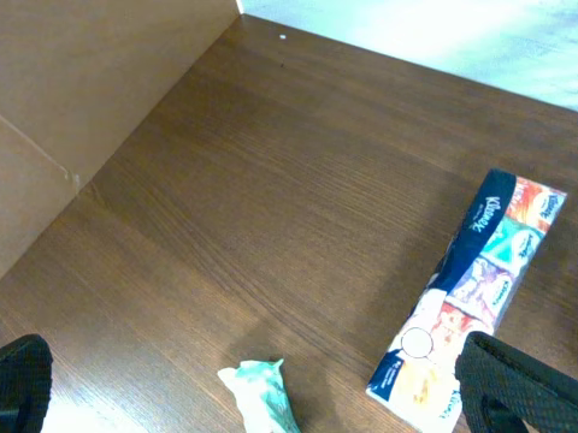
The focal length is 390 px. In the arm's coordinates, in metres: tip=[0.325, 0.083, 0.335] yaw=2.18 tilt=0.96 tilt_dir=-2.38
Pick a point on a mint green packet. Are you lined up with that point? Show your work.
Mint green packet: pixel (253, 383)
Going straight down, the gripper lands at: (340, 406)
Offset right in the picture: about -0.079 m
Offset up in the picture: about 0.020 m
Picture right, in the arm's axes = (cos(yaw), sin(yaw)) = (cos(2.18), sin(2.18)) = (-0.572, 0.820)
Picture up, in the arm's axes = (-sin(yaw), cos(yaw)) = (-0.820, -0.572)
Move = offset right * picture right + offset up * picture up = -0.079 * (-0.572, 0.820) + 0.020 * (-0.820, -0.572) = (0.029, -0.076) m
Goal = tip + move = (0.325, 0.083) + (0.029, -0.076) = (0.354, 0.007) m
Distance to move = sqrt(0.029^2 + (-0.076)^2) = 0.081 m
Lined up (within 0.02 m)? 0.081 >= 0.02, so no
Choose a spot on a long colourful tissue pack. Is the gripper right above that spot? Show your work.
Long colourful tissue pack: pixel (515, 206)
Going straight down, the gripper lands at: (340, 406)
Offset right in the picture: about 0.189 m
Offset up in the picture: about 0.177 m
Picture right, in the arm's axes = (cos(yaw), sin(yaw)) = (cos(2.18), sin(2.18)) = (-0.572, 0.820)
Picture up, in the arm's axes = (-sin(yaw), cos(yaw)) = (-0.820, -0.572)
Move = offset right * picture right + offset up * picture up = 0.189 * (-0.572, 0.820) + 0.177 * (-0.820, -0.572) = (-0.253, 0.054) m
Goal = tip + move = (0.325, 0.083) + (-0.253, 0.054) = (0.072, 0.137) m
Distance to move = sqrt((-0.253)^2 + 0.054^2) = 0.259 m
Lined up (within 0.02 m)? 0.259 >= 0.02, so no
